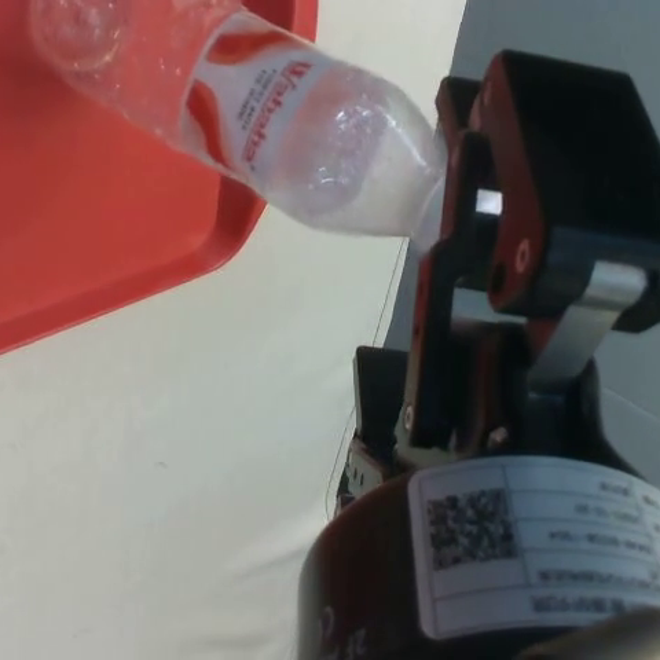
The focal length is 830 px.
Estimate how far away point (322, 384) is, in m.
0.772
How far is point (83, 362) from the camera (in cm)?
51.1
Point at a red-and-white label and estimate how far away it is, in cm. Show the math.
Position in the image: (256, 74)
Edges: (208, 161), (282, 31)
Span in the image = √((282 − 208)² + (161 − 31)²) = 150 px
Actual span ≈ 5.5 cm
Distance from the camera = focal length × actual span / span in the image = 830 × 5.5 / 150 = 30.4 cm
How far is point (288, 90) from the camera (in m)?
0.293
